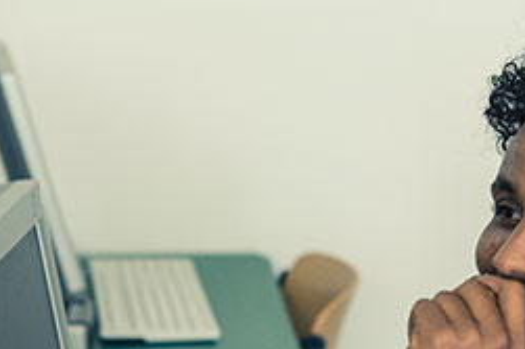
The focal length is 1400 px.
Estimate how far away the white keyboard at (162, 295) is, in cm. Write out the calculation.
Edge pixels: (93, 301), (210, 302)
True span ≈ 23.0 cm
Span in pixels = sqrt((210 - 93)^2 + (302 - 301)^2) = 117 px
Depth = focal length * true span / span in pixels = 1400 * 23.0 / 117 = 275.2 cm
